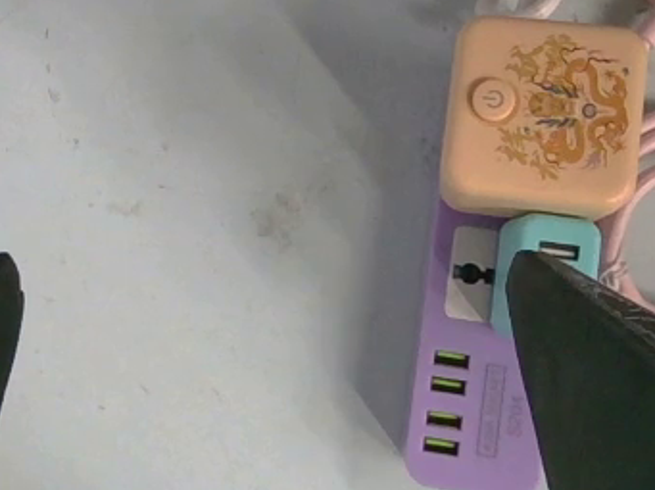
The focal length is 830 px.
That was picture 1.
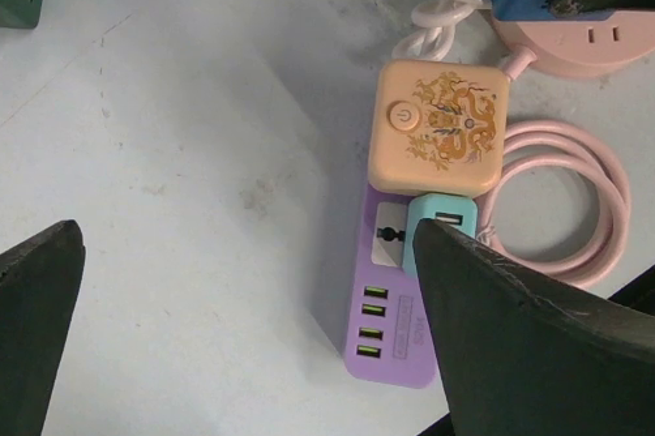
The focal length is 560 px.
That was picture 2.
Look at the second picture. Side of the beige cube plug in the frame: right.
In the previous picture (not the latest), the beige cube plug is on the right.
